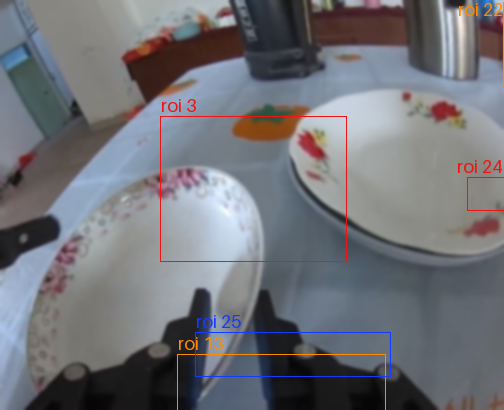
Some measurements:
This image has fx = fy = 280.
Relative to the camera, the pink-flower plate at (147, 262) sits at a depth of 175 mm.
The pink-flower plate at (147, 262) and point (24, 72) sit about 6110 mm from each other.
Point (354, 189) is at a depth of 172 mm.
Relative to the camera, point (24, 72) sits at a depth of 3595 mm.
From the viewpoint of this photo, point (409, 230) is 128 mm away.
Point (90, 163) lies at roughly 364 mm from the camera.
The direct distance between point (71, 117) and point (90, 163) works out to 6020 mm.
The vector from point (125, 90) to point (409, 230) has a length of 3253 mm.
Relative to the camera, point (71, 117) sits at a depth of 4847 mm.
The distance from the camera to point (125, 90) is 2713 mm.
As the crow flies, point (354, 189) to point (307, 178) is 40 mm.
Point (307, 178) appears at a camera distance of 152 mm.
